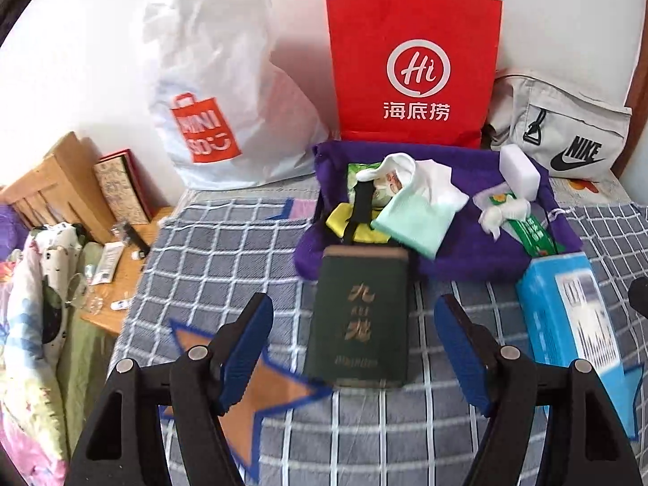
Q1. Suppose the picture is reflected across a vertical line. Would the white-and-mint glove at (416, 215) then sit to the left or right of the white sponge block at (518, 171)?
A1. right

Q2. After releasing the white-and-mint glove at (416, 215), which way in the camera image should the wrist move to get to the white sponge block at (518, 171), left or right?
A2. right

